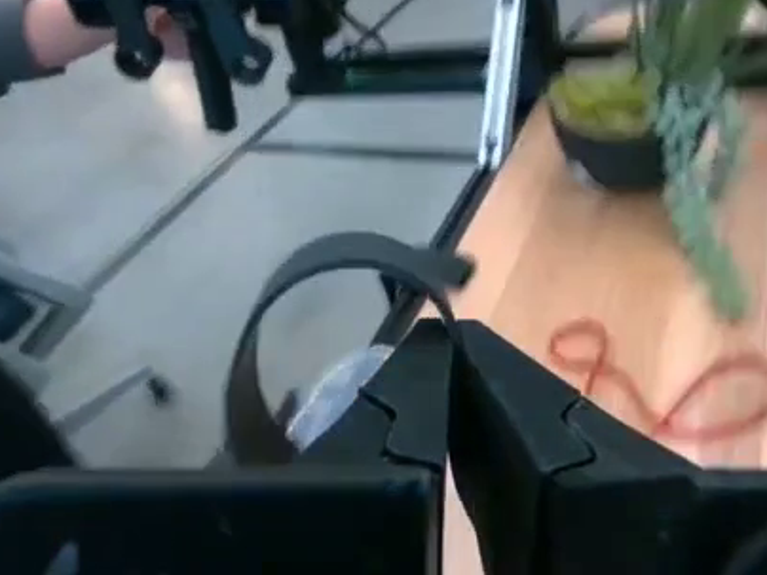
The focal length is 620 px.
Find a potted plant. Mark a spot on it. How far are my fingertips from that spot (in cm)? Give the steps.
Where the fingertips would meet: at (446, 343), depth ≈ 10.9 cm
Potted plant: at (638, 105), depth ≈ 35.9 cm
Forward = object depth - fingertip depth = 35.9 - 10.9 = 25.0 cm
Right of the fingertips ≈ 13.7 cm
Down from the fingertips ≈ -9.7 cm
Total distance = sqrt(forward^2 + right^2 + down^2) = sqrt(25.0^2 + 13.7^2 + (-9.7)^2) = 30.1 cm
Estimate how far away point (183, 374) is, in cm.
152.8
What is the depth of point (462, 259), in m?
0.390
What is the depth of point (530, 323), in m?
0.344
